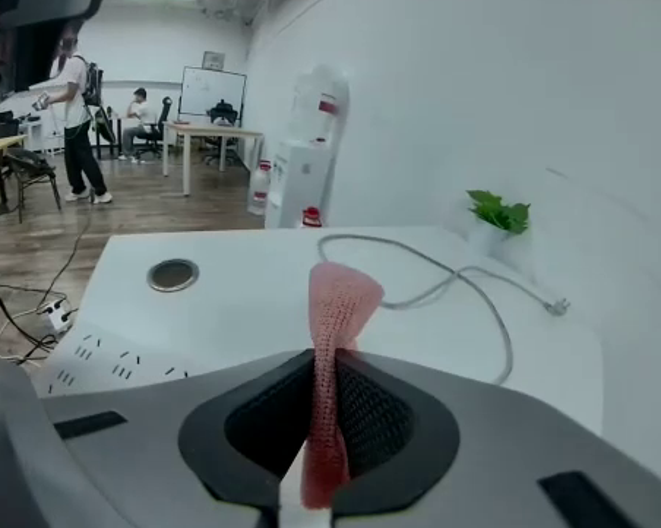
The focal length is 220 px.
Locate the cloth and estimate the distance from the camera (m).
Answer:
(340, 300), 0.117 m

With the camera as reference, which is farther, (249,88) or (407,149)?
(249,88)

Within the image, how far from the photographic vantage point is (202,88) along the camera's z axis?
115.94 inches

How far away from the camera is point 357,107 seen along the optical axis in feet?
3.413

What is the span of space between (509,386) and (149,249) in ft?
1.753

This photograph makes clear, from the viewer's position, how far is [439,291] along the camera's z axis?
37.7 cm

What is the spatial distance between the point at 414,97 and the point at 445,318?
90.0 cm

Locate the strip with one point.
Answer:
[114, 369]

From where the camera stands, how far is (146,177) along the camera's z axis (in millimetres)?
2409

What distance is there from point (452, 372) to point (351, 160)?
3.801 ft

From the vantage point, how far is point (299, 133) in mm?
1198

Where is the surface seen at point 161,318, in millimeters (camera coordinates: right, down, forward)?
(-182, 62, 207)

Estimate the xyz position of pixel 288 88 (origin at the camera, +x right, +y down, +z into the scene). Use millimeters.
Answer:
(-415, -1695, 1760)

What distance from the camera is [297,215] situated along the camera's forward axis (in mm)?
1416

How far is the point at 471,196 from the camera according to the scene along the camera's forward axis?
0.595m

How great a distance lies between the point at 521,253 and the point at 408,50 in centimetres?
95.4

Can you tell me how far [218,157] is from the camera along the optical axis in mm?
3544

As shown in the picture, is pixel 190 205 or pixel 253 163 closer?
pixel 190 205

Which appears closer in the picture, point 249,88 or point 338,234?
point 338,234
